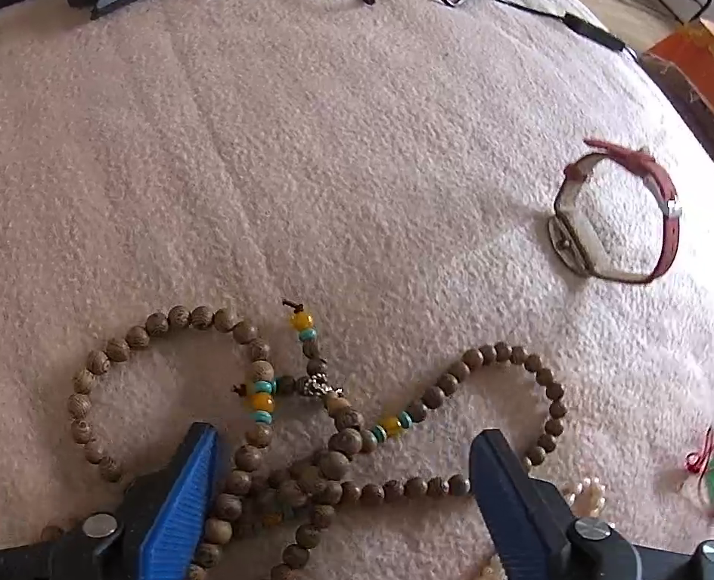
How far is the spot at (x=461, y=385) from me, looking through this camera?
It's roughly 14.3 cm from the lens.
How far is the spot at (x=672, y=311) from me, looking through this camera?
It's roughly 19.9 cm from the lens.
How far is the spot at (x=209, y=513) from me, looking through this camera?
It's roughly 10.4 cm from the lens.
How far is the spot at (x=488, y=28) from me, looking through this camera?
It's roughly 25.6 cm from the lens.
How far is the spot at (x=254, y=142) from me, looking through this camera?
It's roughly 15.8 cm from the lens.
